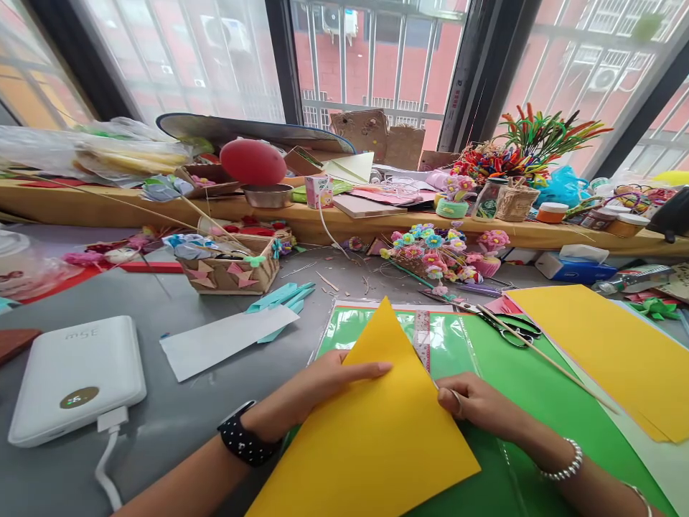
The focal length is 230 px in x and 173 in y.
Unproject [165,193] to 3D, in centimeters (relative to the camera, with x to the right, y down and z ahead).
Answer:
(-24.8, -12.7, 40.7)

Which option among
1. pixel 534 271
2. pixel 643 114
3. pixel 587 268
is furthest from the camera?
pixel 643 114

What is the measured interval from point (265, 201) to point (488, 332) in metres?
0.54

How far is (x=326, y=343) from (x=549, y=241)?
0.57m

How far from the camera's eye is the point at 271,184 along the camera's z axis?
1.745 ft

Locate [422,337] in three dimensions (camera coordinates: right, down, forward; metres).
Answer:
(0.118, 0.159, 0.329)

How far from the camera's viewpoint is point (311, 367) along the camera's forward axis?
236 millimetres

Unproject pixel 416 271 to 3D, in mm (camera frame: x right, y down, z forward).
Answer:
(157, 37, 476)

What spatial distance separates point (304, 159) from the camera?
65.3cm

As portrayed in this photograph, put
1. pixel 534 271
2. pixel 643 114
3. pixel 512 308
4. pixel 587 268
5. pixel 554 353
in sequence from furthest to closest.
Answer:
pixel 643 114 > pixel 534 271 > pixel 587 268 > pixel 512 308 > pixel 554 353

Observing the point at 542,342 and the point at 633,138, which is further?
the point at 633,138

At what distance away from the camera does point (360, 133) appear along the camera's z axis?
3.064 feet

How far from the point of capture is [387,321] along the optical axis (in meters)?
0.27

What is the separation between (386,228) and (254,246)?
0.27 metres

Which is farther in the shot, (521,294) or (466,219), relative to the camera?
(466,219)

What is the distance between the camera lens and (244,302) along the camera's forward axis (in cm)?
42.6

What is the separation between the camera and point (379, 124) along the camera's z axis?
0.91m

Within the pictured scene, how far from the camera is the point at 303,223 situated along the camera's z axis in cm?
61.2

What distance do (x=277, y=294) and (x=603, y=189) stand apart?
4.052ft

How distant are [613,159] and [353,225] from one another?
119.9 cm

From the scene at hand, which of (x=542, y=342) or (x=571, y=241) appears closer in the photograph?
(x=542, y=342)

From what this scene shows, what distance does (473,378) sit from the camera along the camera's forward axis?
0.21m

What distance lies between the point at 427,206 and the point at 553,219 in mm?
326
